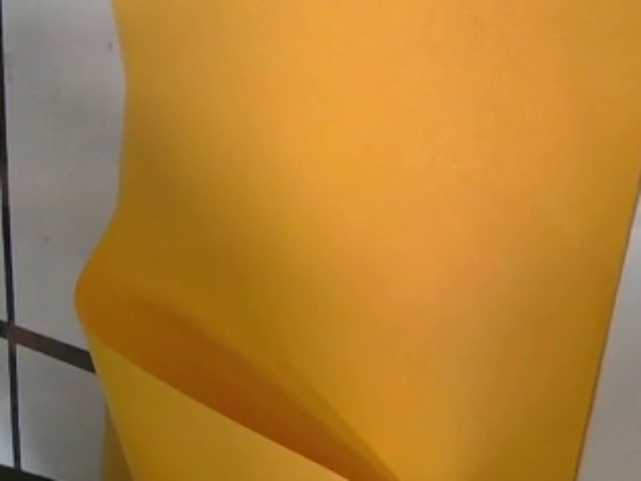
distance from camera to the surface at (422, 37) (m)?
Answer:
0.094
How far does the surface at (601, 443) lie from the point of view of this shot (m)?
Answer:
0.079
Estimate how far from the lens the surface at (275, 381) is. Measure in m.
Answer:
0.115
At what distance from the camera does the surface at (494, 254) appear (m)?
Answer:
0.088
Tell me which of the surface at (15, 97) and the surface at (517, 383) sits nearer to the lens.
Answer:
surface at (517, 383)
